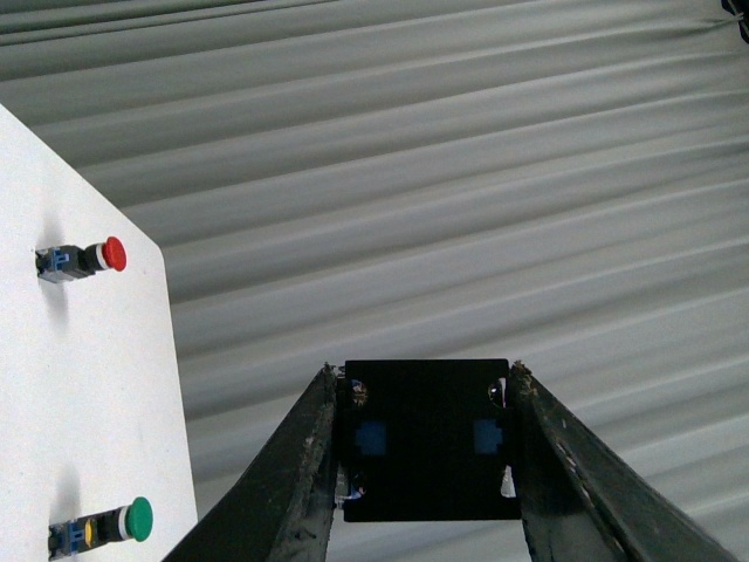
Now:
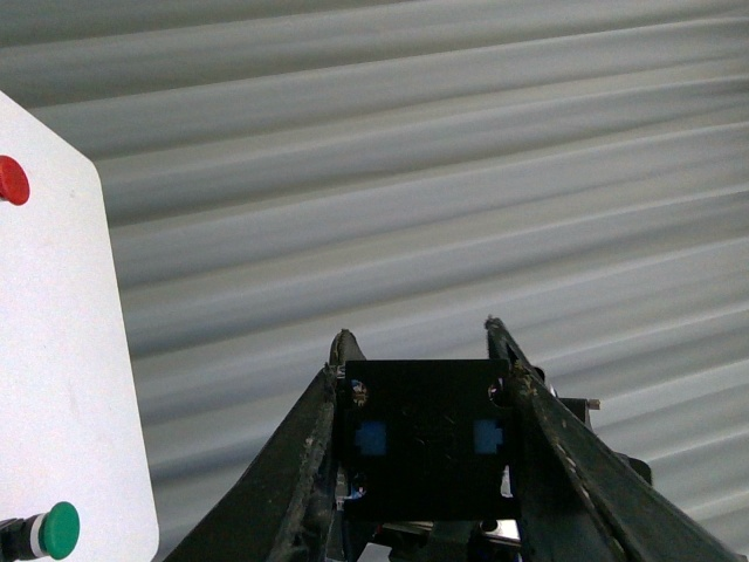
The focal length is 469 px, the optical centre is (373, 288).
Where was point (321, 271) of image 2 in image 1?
[351, 333]
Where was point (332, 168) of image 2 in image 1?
[359, 242]
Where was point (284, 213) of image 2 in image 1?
[317, 284]
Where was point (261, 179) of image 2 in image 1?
[297, 255]
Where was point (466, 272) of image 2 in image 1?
[485, 330]
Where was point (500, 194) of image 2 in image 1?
[512, 258]
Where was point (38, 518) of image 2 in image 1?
[123, 508]
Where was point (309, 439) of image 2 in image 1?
on the gripper
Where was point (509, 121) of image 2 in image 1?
[515, 193]
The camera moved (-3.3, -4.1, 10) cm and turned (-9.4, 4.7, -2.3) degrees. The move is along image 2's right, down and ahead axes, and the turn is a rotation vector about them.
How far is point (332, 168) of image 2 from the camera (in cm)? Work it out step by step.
Match in image 1: (359, 242)
Lens distortion: small
With the camera's turn undone = (359, 242) rotated by (9.4, -4.7, 2.3) degrees = (323, 160)
Disparity in x = 323 − 332 = -9 px, too small to triangulate
Estimated depth ≈ 101.0 cm
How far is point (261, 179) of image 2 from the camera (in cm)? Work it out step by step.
Match in image 1: (297, 255)
Lens distortion: small
With the camera's turn undone = (297, 255) rotated by (9.4, -4.7, 2.3) degrees = (257, 171)
Disparity in y = 171 − 179 = -8 px, too small to triangulate
Estimated depth ≈ 98.5 cm
